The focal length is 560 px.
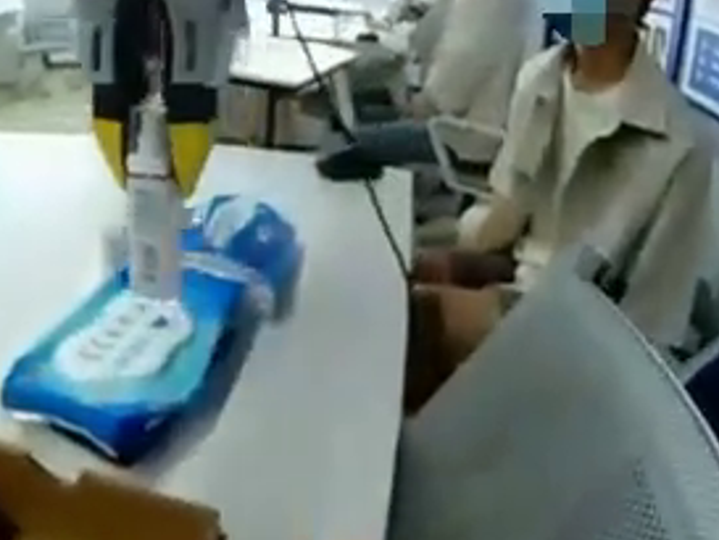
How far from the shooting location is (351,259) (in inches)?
22.23

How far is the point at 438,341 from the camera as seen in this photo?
0.790 m

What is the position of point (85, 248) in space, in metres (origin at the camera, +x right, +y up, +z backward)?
(-0.277, 0.025, -0.517)

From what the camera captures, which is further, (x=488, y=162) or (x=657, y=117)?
(x=488, y=162)

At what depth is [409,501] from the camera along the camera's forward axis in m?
0.328

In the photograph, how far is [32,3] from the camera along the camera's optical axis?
370.7 centimetres

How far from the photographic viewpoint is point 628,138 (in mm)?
769

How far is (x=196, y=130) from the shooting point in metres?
0.284

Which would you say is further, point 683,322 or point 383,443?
point 683,322

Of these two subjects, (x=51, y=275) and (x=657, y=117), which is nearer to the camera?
(x=51, y=275)

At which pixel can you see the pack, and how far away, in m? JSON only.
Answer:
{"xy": [130, 359], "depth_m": 0.336}

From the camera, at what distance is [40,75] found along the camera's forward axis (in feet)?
12.753

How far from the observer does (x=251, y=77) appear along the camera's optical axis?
798 millimetres

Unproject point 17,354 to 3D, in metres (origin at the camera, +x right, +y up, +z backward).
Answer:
(-0.265, -0.065, -0.372)

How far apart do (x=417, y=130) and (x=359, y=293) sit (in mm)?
1320

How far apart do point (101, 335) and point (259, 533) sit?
17.4 centimetres

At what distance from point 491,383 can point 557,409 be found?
0.060 m

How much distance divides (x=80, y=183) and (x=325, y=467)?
0.522m
